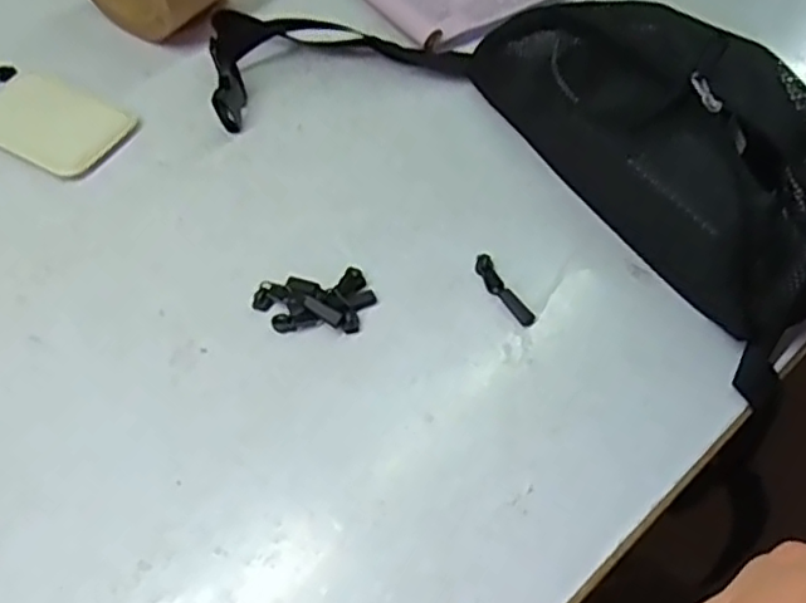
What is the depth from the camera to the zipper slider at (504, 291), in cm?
44.7
